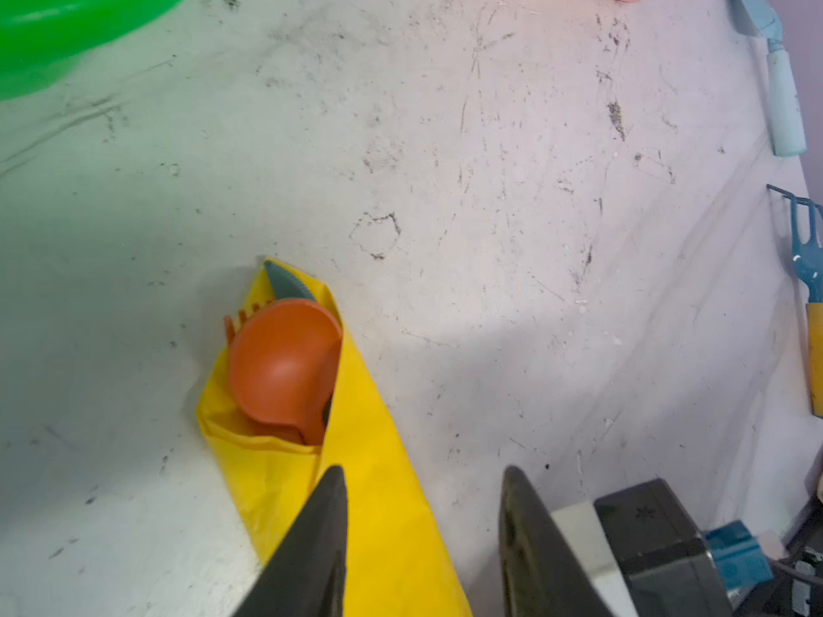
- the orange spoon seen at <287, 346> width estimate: 3.7 cm.
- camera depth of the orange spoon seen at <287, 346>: 14.8 cm.
